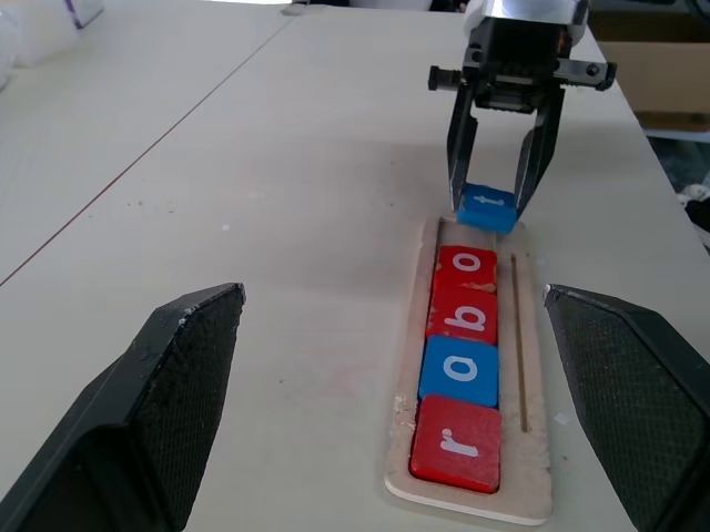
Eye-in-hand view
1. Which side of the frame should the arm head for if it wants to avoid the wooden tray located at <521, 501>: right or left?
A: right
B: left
B: left
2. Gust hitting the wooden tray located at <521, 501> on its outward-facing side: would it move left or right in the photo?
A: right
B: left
B: left
